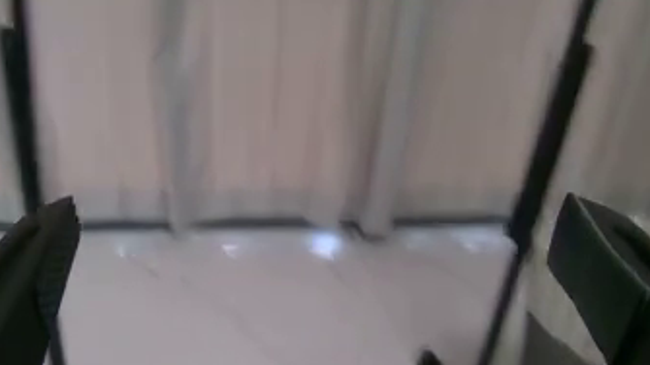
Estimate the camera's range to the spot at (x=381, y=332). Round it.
1.44 meters, roughly.

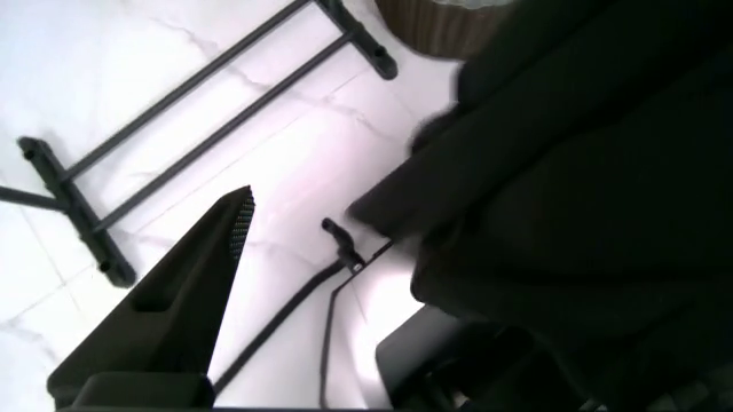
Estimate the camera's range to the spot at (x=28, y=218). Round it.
0.78 meters, roughly.

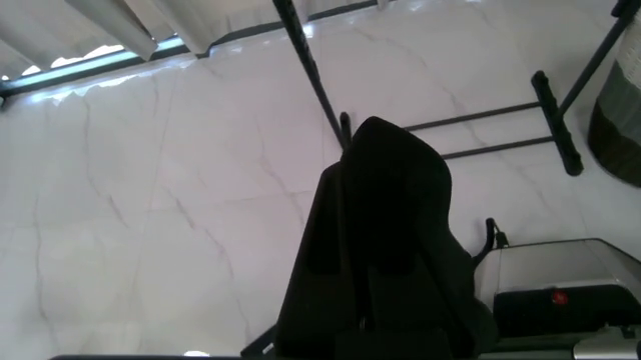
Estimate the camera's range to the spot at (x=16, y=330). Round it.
1.33 meters, roughly.

